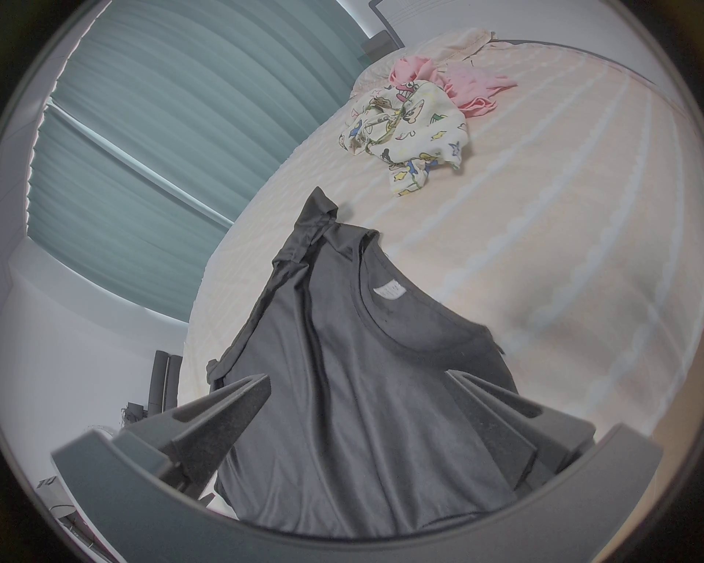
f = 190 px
Is it pixel <376, 240> or pixel <438, 341> that's closer to the camera?
=> pixel <438, 341>
Between pixel <469, 205> and pixel <378, 204>, which is nearer the lens?
=> pixel <469, 205>
Work out how far pixel <327, 437> is from the camera's viewpoint. Use millimetres. Number only.
=> 167
Checking: how far is pixel <352, 312> from my camera right now? Use millimetres. Number only.
=> 222
For this image, determine the depth of pixel <464, 219>. Use millimetres. Number only.
=> 183
How far do you reckon pixel <464, 219> is from pixel <469, 205>? Use millimetres. Number only.
=> 22
